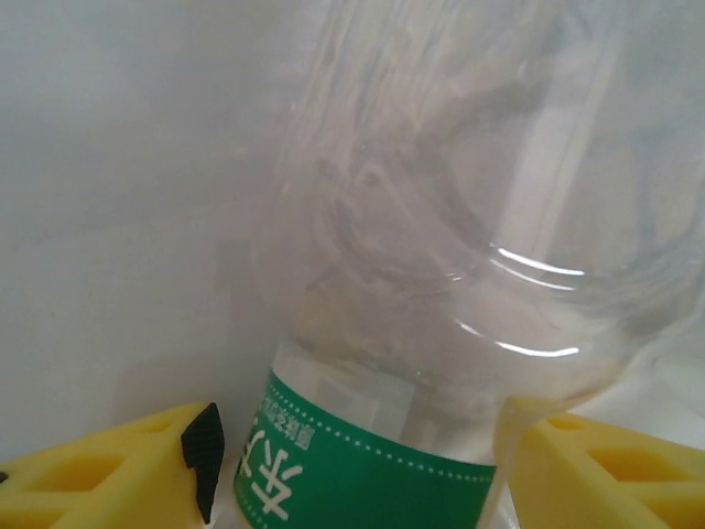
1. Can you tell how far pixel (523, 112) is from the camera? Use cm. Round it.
It's 10 cm away.
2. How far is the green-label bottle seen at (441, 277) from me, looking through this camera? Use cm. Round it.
The camera is 10 cm from the green-label bottle seen at (441, 277).
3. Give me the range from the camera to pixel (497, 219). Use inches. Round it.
Close to 4 in.
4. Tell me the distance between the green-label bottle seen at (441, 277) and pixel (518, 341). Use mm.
24 mm or so.
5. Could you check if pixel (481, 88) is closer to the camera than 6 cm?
No.
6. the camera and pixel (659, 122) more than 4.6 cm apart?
Yes.
